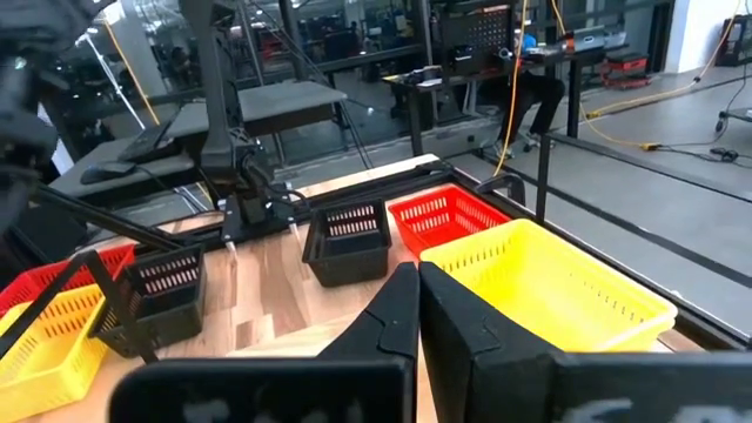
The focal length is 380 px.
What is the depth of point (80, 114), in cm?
306.0
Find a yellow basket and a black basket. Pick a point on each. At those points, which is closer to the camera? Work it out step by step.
Yellow basket: at (555, 289), depth ~ 34.5 cm
Black basket: at (348, 242), depth ~ 58.2 cm
Depths: 34.5 < 58.2
Answer: yellow basket
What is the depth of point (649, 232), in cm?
202.6
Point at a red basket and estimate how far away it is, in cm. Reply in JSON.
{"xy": [442, 216], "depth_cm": 58.7}
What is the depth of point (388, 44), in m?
3.478
